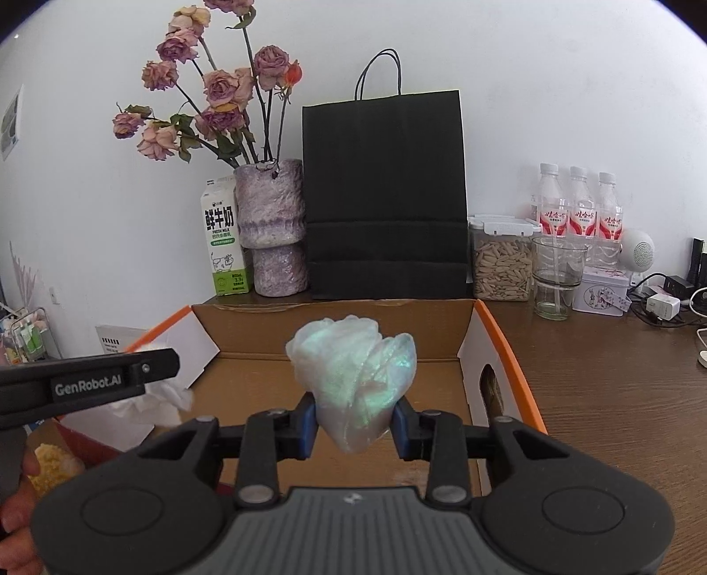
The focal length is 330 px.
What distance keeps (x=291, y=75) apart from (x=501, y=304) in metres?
0.450

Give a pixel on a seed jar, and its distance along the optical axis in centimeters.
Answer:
[501,265], 46.6 centimeters

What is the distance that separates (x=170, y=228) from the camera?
2.364 feet

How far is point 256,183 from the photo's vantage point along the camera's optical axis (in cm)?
49.5

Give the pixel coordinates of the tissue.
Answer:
(150, 403)

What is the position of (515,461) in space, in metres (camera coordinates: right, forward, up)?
(0.037, 0.064, -0.033)

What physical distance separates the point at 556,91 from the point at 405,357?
611 mm

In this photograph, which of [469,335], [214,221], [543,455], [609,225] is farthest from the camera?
[214,221]

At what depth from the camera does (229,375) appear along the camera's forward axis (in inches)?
13.68

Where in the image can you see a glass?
(557, 278)

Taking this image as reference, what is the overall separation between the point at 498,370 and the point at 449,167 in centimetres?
32.2

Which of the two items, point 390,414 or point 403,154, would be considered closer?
point 390,414

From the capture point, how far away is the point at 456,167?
16.33 inches

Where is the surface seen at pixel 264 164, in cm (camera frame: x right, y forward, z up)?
(-14.5, 48.1, 25.3)

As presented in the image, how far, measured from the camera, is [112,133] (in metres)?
0.647

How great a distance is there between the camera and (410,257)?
0.493 meters

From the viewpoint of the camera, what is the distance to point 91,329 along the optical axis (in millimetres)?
1007

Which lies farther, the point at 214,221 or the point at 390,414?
the point at 214,221

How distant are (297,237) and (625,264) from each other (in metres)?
0.605

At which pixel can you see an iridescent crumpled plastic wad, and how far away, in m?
(353, 367), 0.119 m

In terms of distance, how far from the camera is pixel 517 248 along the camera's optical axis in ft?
1.467
